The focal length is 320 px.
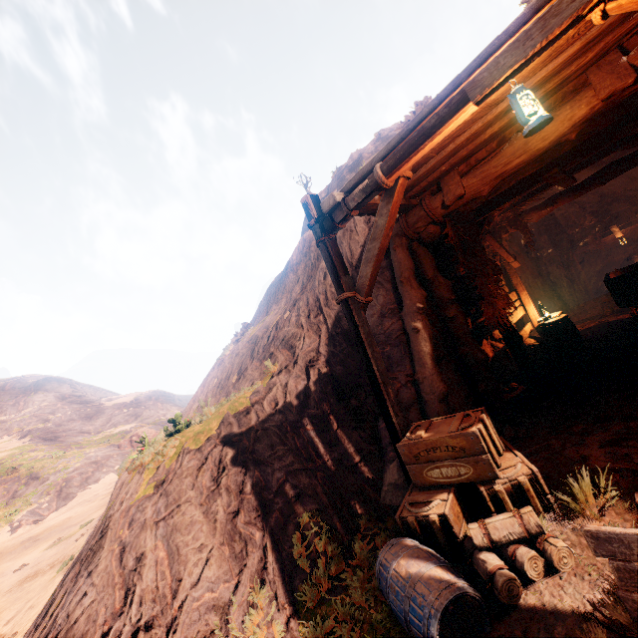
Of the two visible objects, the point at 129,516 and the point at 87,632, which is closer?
the point at 87,632

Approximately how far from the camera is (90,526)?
13695 millimetres

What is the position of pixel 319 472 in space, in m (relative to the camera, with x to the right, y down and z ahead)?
(0.01, 2.55, 5.32)

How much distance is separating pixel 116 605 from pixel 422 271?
6.86 metres

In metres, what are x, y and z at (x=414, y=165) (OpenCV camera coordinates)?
(1.35, -2.18, 4.54)

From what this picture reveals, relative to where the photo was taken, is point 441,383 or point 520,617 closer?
point 520,617

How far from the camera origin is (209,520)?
4.68 metres

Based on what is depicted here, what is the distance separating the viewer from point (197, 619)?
12.4ft

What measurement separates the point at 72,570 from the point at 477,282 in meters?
9.49

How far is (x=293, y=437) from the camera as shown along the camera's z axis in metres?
5.86

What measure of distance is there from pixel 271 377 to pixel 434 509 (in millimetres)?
4470

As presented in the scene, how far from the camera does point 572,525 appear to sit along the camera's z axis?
10.8ft

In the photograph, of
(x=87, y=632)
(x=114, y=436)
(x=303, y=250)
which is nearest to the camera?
(x=87, y=632)

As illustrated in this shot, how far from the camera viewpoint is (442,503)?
373 cm

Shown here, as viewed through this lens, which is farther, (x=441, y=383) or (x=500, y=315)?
(x=500, y=315)

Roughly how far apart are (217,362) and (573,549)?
1285 cm

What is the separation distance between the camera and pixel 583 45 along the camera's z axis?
347 cm

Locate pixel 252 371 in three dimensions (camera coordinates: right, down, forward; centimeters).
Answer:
(-182, 144, 877)

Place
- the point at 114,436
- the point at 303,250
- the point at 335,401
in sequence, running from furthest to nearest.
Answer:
1. the point at 114,436
2. the point at 303,250
3. the point at 335,401

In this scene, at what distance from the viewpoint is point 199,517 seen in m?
4.73

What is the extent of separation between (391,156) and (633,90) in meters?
3.13

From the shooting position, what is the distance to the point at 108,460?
33.0m

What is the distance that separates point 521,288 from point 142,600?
35.3ft
